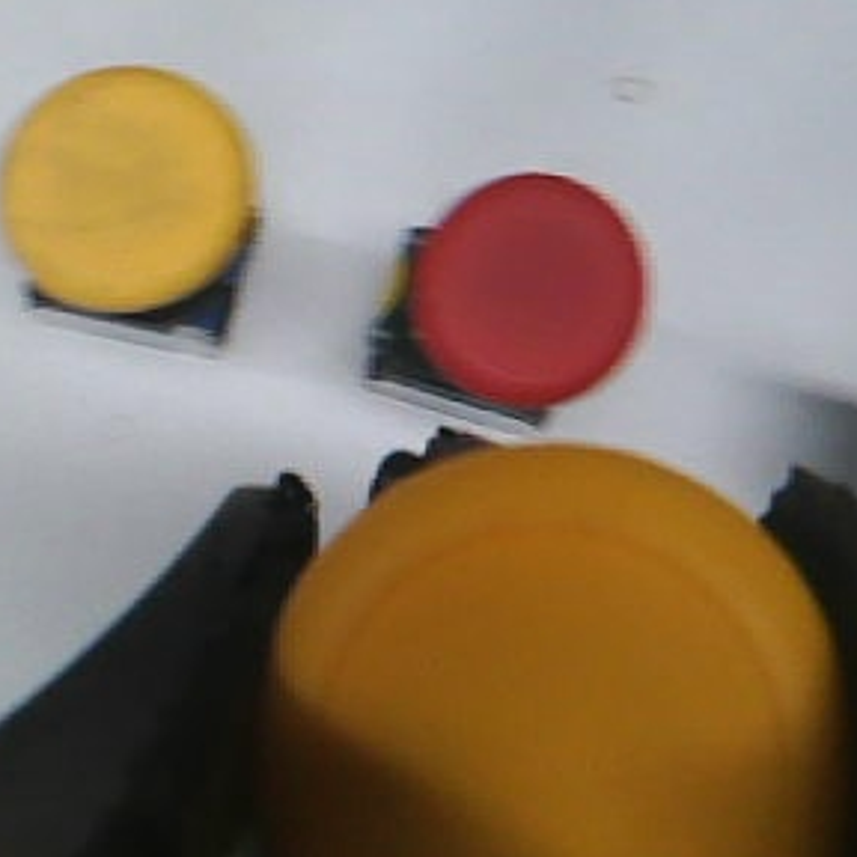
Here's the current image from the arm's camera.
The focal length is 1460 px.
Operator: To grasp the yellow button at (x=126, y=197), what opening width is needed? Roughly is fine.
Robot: 4 centimetres
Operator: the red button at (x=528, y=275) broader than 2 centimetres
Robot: yes
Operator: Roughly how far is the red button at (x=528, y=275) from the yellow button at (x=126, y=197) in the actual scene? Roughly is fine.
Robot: 6 centimetres
